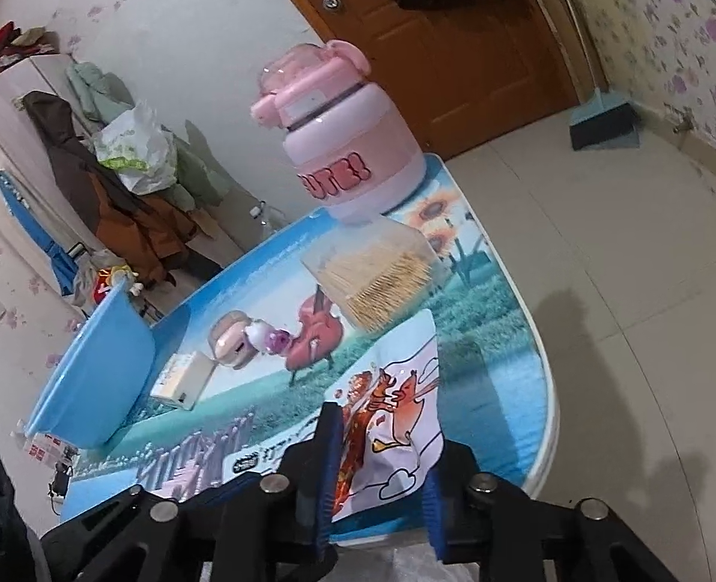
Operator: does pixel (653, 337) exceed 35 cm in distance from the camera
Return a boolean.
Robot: true
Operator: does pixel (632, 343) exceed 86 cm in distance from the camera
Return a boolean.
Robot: false
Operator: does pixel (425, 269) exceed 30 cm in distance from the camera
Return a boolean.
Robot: false
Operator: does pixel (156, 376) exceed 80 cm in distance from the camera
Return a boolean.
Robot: false
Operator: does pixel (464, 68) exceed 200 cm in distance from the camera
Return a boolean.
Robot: false
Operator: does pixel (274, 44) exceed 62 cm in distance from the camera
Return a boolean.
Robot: true
